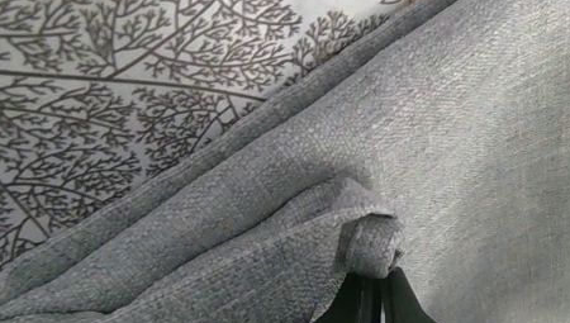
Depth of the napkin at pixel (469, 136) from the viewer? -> ~14.4 centimeters
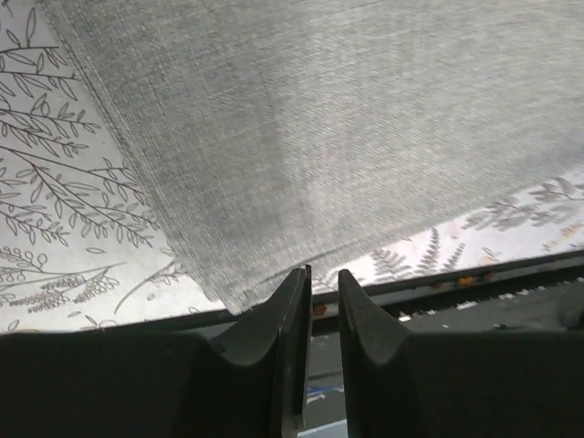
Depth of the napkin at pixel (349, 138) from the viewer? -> ~15.1 centimeters
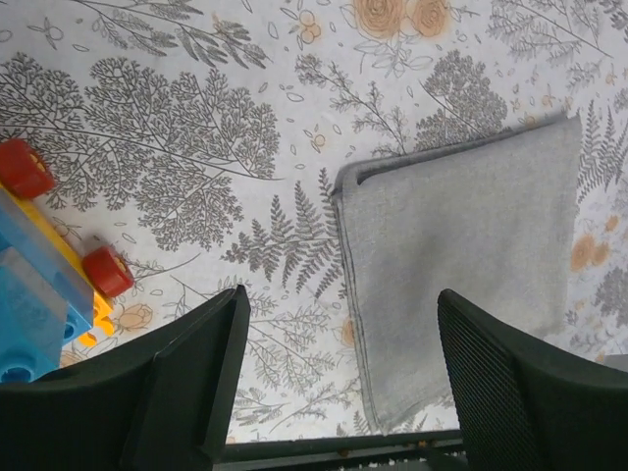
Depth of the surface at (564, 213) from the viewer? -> ~41.5 centimeters
